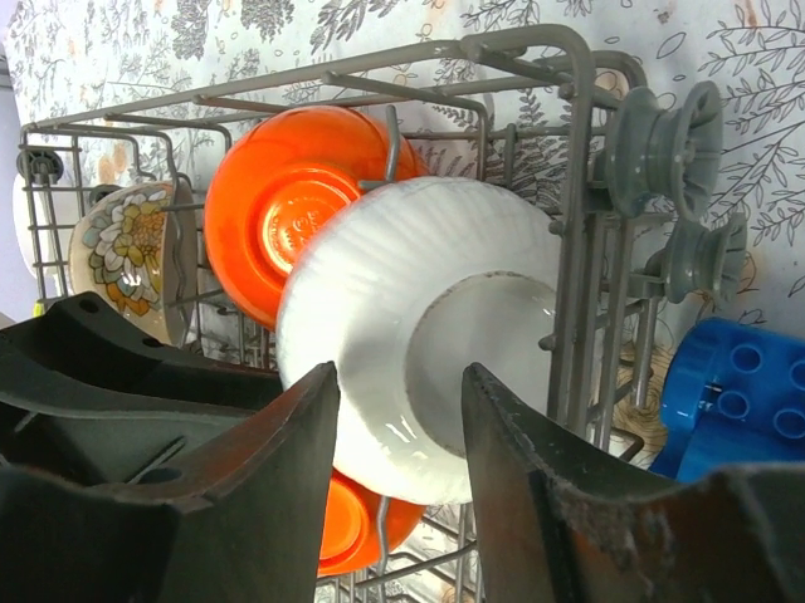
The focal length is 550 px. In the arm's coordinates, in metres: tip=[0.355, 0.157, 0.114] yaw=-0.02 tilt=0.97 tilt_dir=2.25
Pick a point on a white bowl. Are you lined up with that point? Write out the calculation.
White bowl: pixel (420, 295)
Spot straight below the gripper: (416, 368)
Gap right in the picture ≈ -0.003 m
Gap up in the picture ≈ 0.020 m
Picture right, in the arm's axes = (cos(yaw), sin(yaw)) = (cos(-0.02), sin(-0.02)) = (1.000, -0.020)
Picture up, in the arm's axes = (-sin(yaw), cos(yaw)) = (0.020, 1.000)
Move = gap right × picture right + gap up × picture up = -0.003 × (1.000, -0.020) + 0.020 × (0.020, 1.000) = (-0.003, 0.020) m
Goal = tip + move = (0.355, 0.157) + (-0.003, 0.020) = (0.352, 0.177) m
Length of the move = √((-0.003)² + 0.020²) = 0.02022 m
Lined up (within 0.02 m)? 0.02022 ≥ 0.02, so no
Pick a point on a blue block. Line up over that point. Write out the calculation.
Blue block: pixel (771, 398)
Spot straight below the gripper: (416, 368)
Gap right in the picture ≈ 0.073 m
Gap up in the picture ≈ -0.014 m
Picture right, in the arm's axes = (cos(yaw), sin(yaw)) = (cos(-0.02), sin(-0.02)) = (1.000, -0.020)
Picture up, in the arm's axes = (-sin(yaw), cos(yaw)) = (0.020, 1.000)
Move = gap right × picture right + gap up × picture up = 0.073 × (1.000, -0.020) + (-0.014) × (0.020, 1.000) = (0.073, -0.015) m
Goal = tip + move = (0.355, 0.157) + (0.073, -0.015) = (0.428, 0.142) m
Length of the move = √(0.073² + (-0.015)²) = 0.075 m
Lined up to begin with (within 0.02 m)? 0.075 ≥ 0.02, so no
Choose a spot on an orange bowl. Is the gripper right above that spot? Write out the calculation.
Orange bowl: pixel (294, 168)
Spot straight below the gripper: (416, 368)
Gap right in the picture ≈ -0.085 m
Gap up in the picture ≈ 0.060 m
Picture right, in the arm's axes = (cos(yaw), sin(yaw)) = (cos(-0.02), sin(-0.02)) = (1.000, -0.020)
Picture up, in the arm's axes = (-sin(yaw), cos(yaw)) = (0.020, 1.000)
Move = gap right × picture right + gap up × picture up = -0.085 × (1.000, -0.020) + 0.060 × (0.020, 1.000) = (-0.084, 0.062) m
Goal = tip + move = (0.355, 0.157) + (-0.084, 0.062) = (0.271, 0.219) m
Length of the move = √((-0.084)² + 0.062²) = 0.104 m
Lined up (within 0.02 m)? 0.104 ≥ 0.02, so no
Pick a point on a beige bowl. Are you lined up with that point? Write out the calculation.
Beige bowl: pixel (131, 263)
Spot straight below the gripper: (416, 368)
Gap right in the picture ≈ -0.253 m
Gap up in the picture ≈ 0.011 m
Picture right, in the arm's axes = (cos(yaw), sin(yaw)) = (cos(-0.02), sin(-0.02)) = (1.000, -0.020)
Picture up, in the arm's axes = (-sin(yaw), cos(yaw)) = (0.020, 1.000)
Move = gap right × picture right + gap up × picture up = -0.253 × (1.000, -0.020) + 0.011 × (0.020, 1.000) = (-0.253, 0.016) m
Goal = tip + move = (0.355, 0.157) + (-0.253, 0.016) = (0.102, 0.173) m
Length of the move = √((-0.253)² + 0.016²) = 0.254 m
Lined up (within 0.02 m)? 0.254 ≥ 0.02, so no
